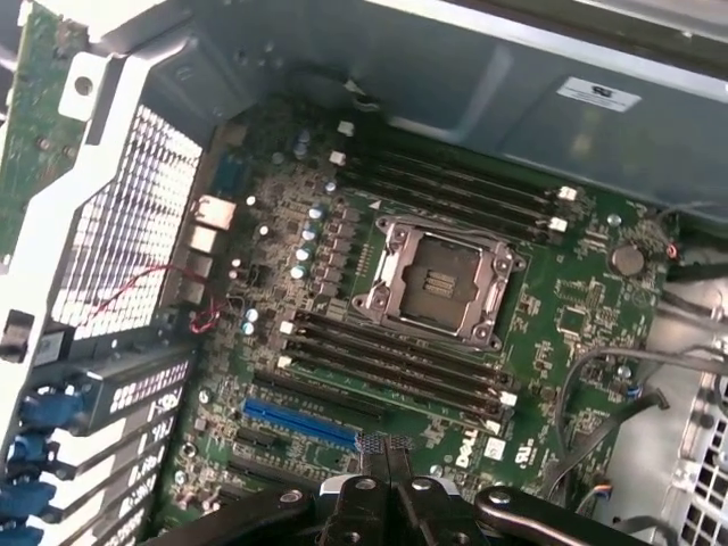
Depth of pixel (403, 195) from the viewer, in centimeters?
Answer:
About 30.3 centimeters.
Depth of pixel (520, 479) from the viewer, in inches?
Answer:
About 11.8 inches.
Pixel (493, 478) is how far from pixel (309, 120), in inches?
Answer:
About 10.8 inches.
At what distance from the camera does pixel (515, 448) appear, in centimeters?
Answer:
About 30.0 centimeters.
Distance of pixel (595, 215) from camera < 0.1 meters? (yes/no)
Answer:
No.
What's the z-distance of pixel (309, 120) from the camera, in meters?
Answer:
About 0.308 meters.
